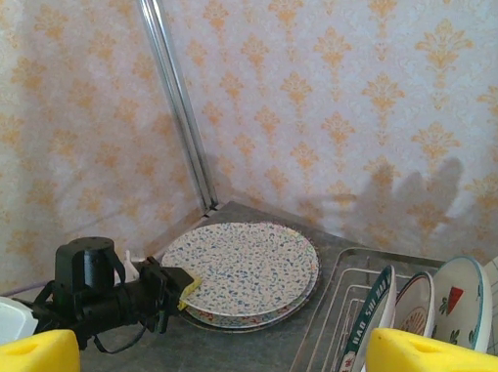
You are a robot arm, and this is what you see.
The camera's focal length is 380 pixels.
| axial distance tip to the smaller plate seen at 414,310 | 26cm. |
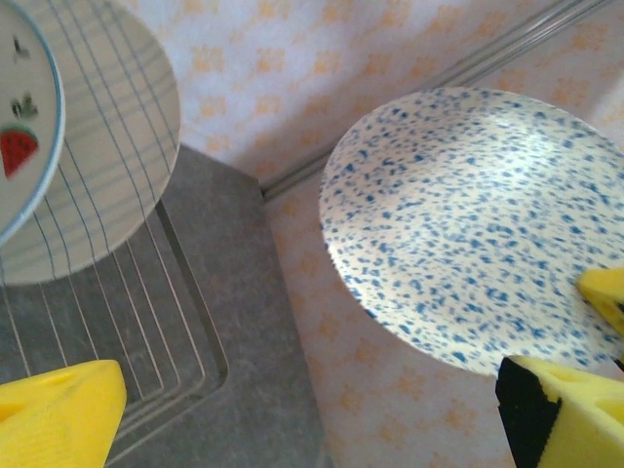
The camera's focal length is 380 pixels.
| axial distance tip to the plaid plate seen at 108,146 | 24cm. |
